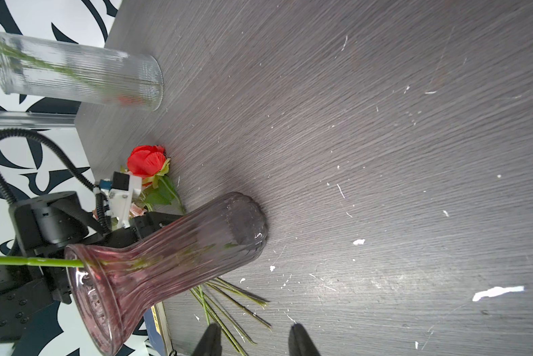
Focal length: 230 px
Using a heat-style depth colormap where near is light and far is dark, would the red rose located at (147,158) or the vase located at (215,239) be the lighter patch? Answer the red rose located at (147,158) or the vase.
the vase
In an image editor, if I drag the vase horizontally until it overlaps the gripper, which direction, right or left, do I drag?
right
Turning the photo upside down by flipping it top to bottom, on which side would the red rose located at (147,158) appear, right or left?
left
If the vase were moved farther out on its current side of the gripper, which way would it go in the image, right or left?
left
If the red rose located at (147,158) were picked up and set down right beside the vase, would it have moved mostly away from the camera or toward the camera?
toward the camera
